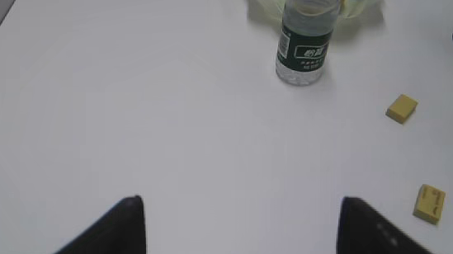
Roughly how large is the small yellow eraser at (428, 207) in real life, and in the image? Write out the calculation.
Actual span ≈ 3.4 cm
Endpoints: (425, 220), (434, 187)
Span in the image = √((434 - 425)² + (220 - 187)²) = 34 px
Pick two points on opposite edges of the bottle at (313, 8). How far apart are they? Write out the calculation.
Actual span ≈ 5.6 cm
Endpoints: (286, 3), (338, 13)
Span in the image = √((338 - 286)² + (13 - 3)²) = 53 px
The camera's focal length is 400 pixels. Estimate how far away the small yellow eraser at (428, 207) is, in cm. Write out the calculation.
Depth = focal length × actual span / span in the image = 400 × 3.4 / 34 = 40.0 cm
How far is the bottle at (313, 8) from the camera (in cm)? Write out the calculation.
Depth = focal length × actual span / span in the image = 400 × 5.6 / 53 = 42.3 cm
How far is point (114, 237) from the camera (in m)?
0.094
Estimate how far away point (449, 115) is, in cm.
47.3
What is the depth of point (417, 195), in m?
0.401
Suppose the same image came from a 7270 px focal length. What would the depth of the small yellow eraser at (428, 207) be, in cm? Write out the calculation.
Depth = focal length × actual span / span in the image = 7270 × 3.4 / 34 = 727.0 cm
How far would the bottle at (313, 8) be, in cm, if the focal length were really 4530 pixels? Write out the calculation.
Depth = focal length × actual span / span in the image = 4530 × 5.6 / 53 = 478.6 cm
